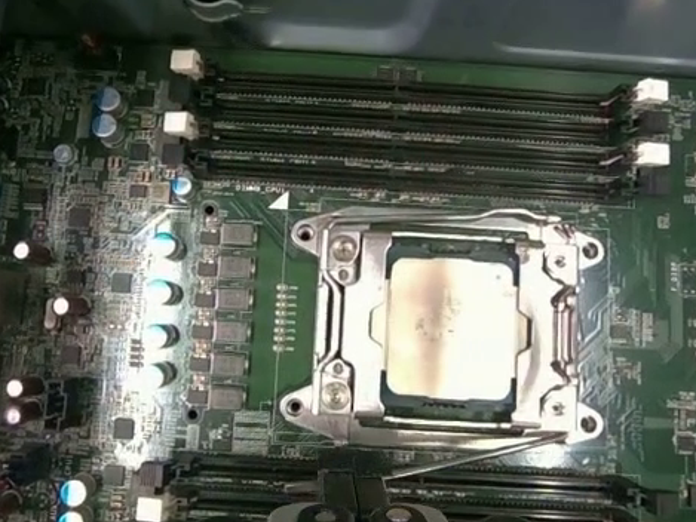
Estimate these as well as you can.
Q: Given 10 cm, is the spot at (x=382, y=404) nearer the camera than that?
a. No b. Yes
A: a. No
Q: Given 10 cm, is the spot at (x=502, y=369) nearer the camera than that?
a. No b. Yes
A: a. No
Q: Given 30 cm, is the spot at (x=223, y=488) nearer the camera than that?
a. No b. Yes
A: b. Yes
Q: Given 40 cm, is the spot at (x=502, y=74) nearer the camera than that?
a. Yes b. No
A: a. Yes
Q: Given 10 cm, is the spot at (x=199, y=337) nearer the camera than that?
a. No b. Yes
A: a. No
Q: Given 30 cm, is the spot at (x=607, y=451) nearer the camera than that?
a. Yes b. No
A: a. Yes
